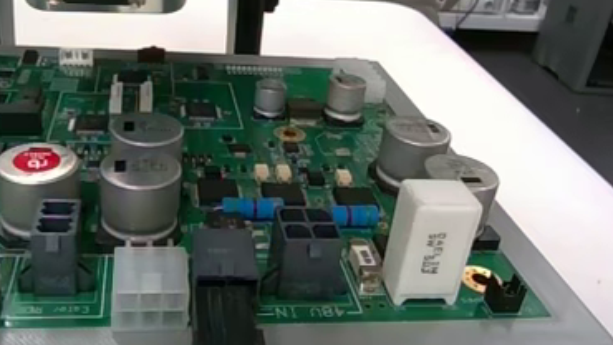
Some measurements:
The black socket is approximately 1.2 centimeters in width.
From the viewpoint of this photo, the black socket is 12.3 centimeters away.
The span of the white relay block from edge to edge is 1.6 centimeters.
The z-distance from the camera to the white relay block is 12.3 centimeters.
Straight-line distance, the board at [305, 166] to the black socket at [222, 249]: 6.0 centimeters.
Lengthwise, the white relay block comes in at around 2.4 centimeters.
